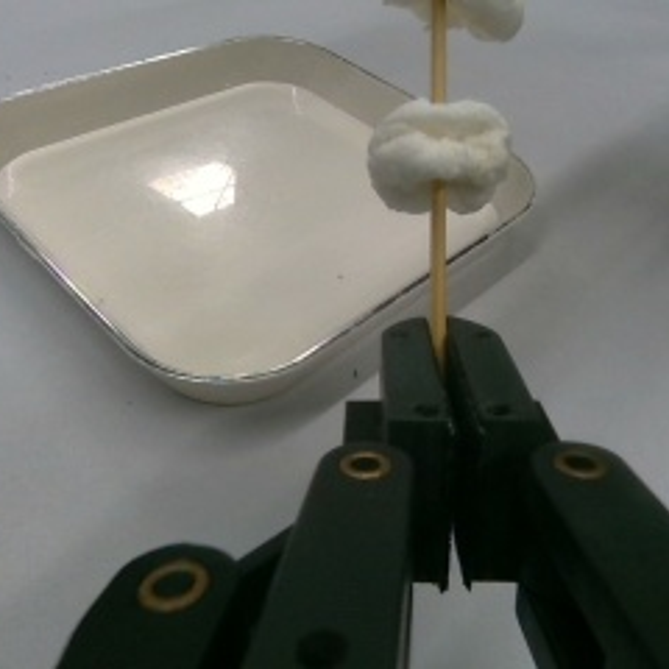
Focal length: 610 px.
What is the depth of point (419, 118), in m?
0.084
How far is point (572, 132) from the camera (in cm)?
27.6
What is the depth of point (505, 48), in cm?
33.4
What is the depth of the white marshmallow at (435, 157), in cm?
8.8
